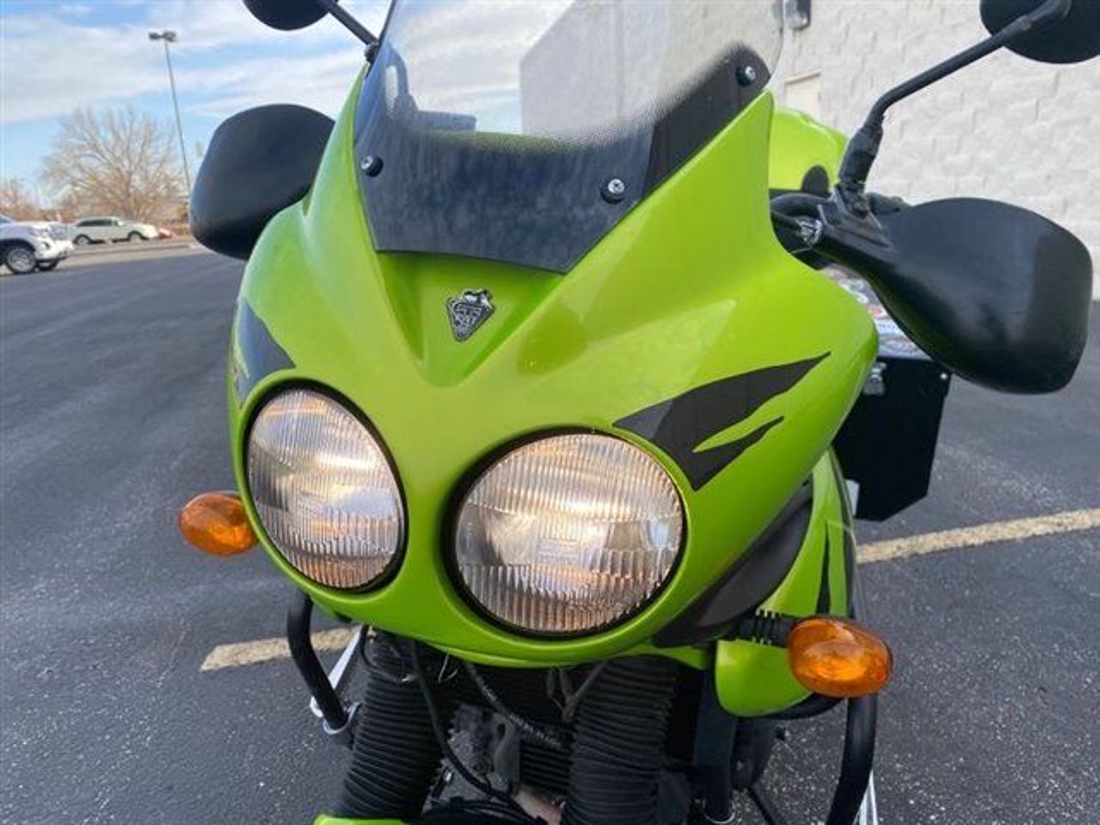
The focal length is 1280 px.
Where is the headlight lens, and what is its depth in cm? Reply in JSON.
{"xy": [569, 533], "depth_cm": 80.2}
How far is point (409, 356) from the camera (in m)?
0.820
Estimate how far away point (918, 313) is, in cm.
91.7
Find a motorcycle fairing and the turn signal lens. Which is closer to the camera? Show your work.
Motorcycle fairing: at (561, 368), depth ≈ 79.6 cm
Turn signal lens: at (837, 657), depth ≈ 89.9 cm
Depths: 79.6 < 89.9
Closer to the camera: motorcycle fairing
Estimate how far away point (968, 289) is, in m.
0.898
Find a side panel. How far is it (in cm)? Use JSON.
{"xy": [794, 595], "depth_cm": 99.5}
